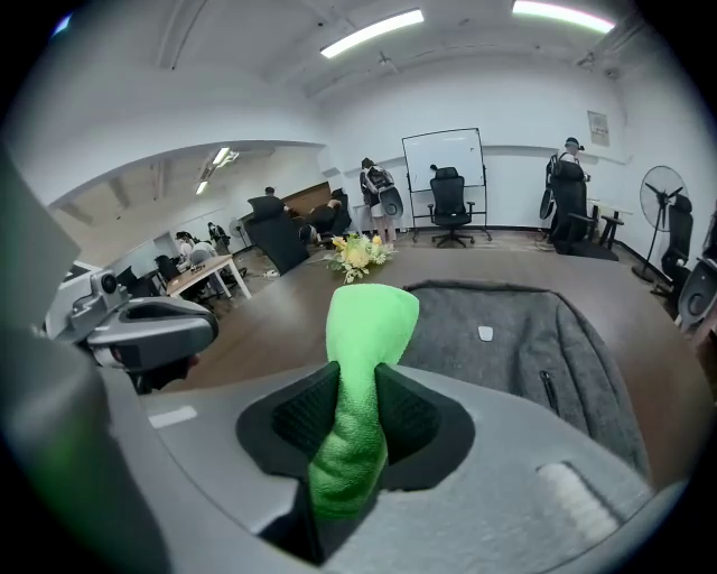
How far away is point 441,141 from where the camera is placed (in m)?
1.94

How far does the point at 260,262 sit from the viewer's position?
12.765 ft

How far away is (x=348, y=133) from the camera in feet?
8.68

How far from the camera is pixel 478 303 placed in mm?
222

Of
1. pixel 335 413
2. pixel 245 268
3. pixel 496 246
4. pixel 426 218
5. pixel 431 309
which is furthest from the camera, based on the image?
pixel 245 268

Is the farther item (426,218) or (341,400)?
(426,218)

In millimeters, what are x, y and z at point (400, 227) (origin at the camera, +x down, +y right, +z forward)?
(-1044, 807, 3170)

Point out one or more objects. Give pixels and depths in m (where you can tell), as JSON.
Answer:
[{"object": "backpack", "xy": [528, 349]}, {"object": "green cloth", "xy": [365, 371], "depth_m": 0.091}]

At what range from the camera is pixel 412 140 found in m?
2.10

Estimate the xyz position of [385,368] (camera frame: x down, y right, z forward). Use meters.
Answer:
(0.049, 0.015, 0.088)

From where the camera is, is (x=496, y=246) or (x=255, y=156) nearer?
(x=496, y=246)

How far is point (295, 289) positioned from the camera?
1.600ft

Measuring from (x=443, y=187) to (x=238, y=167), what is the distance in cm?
602.5

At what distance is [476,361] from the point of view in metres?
0.16

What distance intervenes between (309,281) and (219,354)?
312 mm

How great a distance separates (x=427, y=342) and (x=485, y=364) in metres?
0.07

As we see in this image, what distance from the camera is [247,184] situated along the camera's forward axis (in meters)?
4.52

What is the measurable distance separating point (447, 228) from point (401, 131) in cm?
187.3
